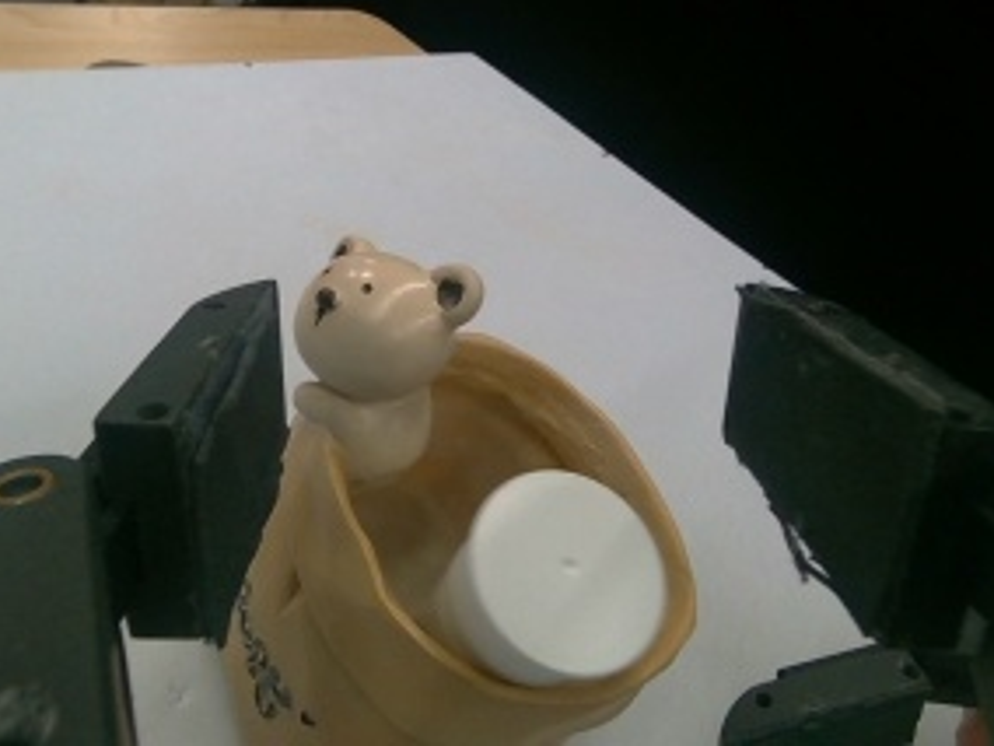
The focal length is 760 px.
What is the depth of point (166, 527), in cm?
7.3
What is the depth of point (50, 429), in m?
0.197
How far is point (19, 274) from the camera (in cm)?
23.2
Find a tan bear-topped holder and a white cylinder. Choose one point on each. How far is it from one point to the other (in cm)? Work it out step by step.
Tan bear-topped holder: pixel (334, 632), depth ≈ 11.7 cm
White cylinder: pixel (558, 579), depth ≈ 9.8 cm
Difference in the image plane ≈ 3.4 cm
Depth difference = 11.7 − 9.8 = 1.9 cm
Straight-line distance = √(difference in the image plane² + depth difference²) = √(3.4² + 1.9²) = 3.9 cm
